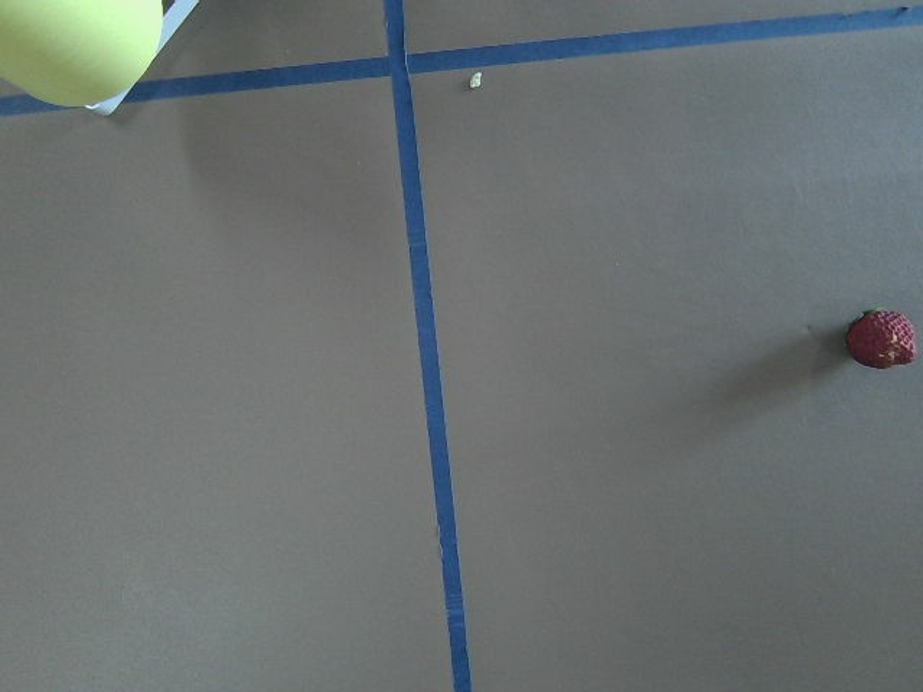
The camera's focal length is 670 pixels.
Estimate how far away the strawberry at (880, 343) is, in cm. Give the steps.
Actual span ≈ 3.0 cm
Edge pixels: (880, 310), (880, 368)
Apparent span = 368 - 310 = 58 px
Depth = focal length × actual span / apparent span = 670 × 3.0 / 58 = 34.7 cm
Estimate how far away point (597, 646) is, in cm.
38.1
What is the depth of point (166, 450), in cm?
36.9
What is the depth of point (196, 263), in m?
0.36
